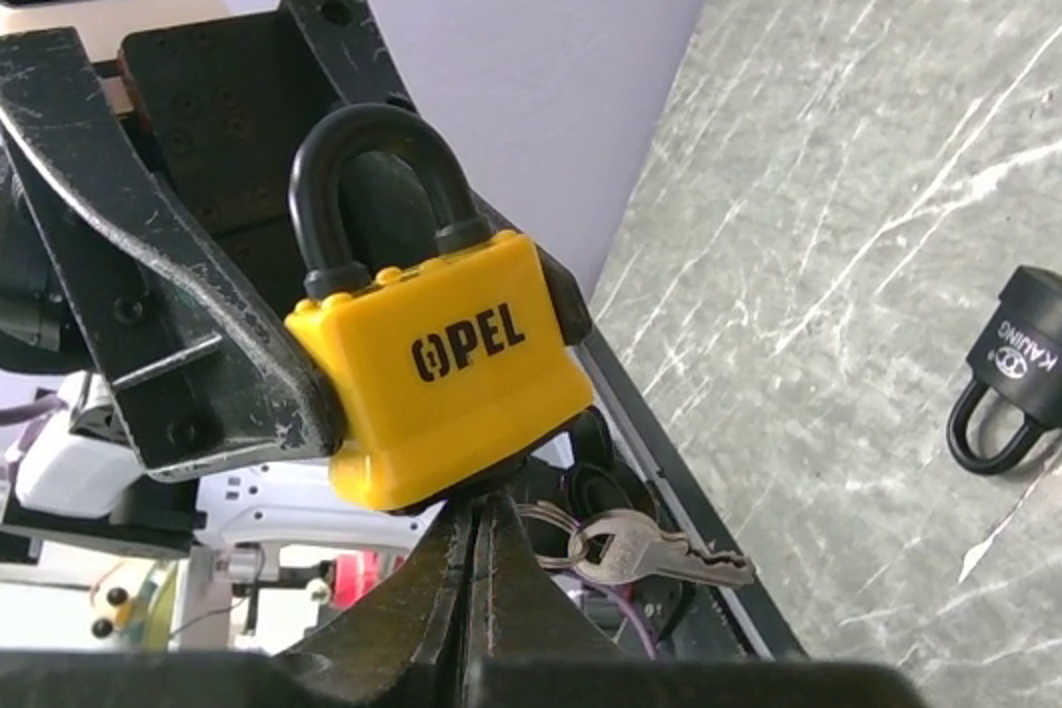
Does the shackle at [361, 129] come before or after the image centre in a right-to-left scan?
Answer: after
To put the shackle dead centre, is aiming the camera a bit more to the right the correct fix?
Answer: no
Does dragging the black padlock at [1053, 345] leftward take it away from the middle of the image?
Answer: no
Turn the image a quarter turn anticlockwise: which of the black padlock at [1053, 345] or the shackle is then nearer the right-hand edge?
Answer: the black padlock
Measuring distance in pixels from the image's bottom edge, which of the shackle or the black padlock at [1053, 345] is closer?
Answer: the black padlock
Suppose a laser rangefinder on the camera measures both. Which reflection returns sooner, the black padlock at [1053, 345] or the shackle?
Answer: the shackle
